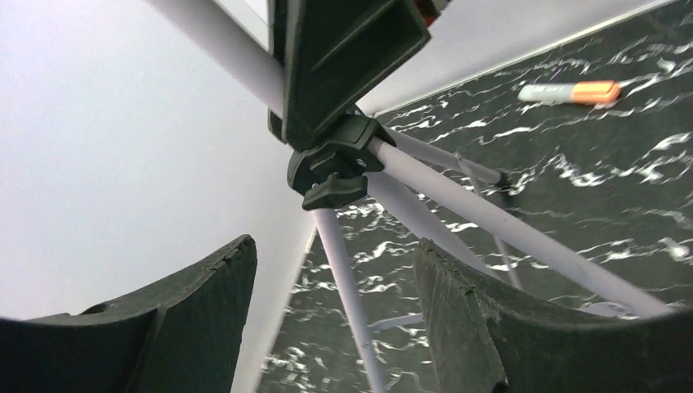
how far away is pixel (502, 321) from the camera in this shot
6.8cm
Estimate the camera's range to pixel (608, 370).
4.6cm
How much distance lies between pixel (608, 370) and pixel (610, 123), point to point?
44.5cm
